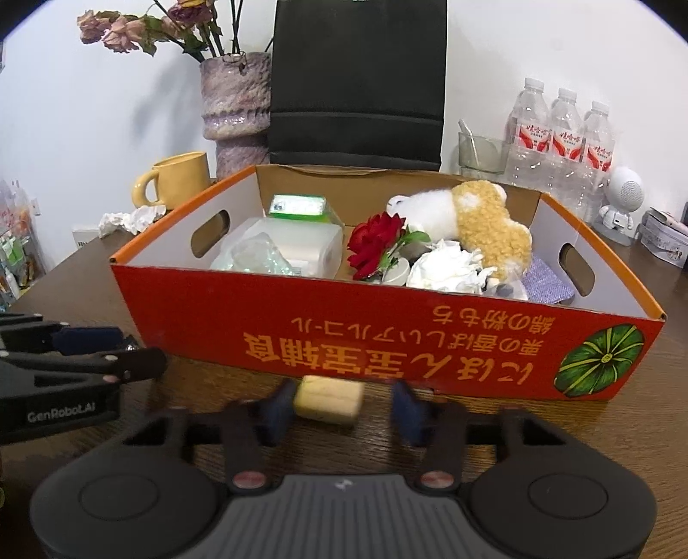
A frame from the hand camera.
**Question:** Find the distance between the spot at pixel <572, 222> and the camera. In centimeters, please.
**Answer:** Estimated at 22.5cm.

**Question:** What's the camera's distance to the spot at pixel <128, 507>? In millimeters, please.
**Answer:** Estimated at 40mm.

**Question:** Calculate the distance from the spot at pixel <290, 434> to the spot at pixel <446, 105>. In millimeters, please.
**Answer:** Straight line: 526mm.

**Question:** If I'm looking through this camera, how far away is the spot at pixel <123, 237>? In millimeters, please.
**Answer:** Estimated at 361mm.

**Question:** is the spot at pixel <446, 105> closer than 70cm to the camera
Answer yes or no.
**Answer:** yes

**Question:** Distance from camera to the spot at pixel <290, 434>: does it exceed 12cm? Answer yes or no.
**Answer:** yes

